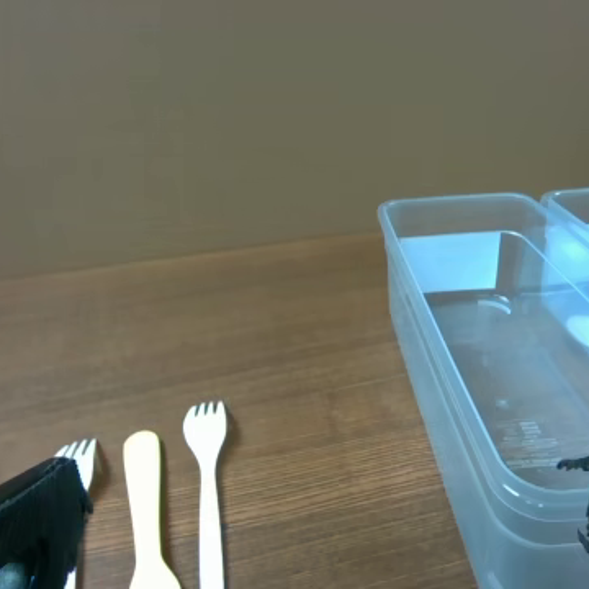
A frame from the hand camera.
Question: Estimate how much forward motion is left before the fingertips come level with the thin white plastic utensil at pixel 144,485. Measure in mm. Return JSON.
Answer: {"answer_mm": 162}

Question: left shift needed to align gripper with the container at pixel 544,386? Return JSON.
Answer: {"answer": false}

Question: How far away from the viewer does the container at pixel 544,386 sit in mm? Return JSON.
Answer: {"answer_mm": 382}

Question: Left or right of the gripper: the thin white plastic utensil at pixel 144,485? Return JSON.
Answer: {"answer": "left"}

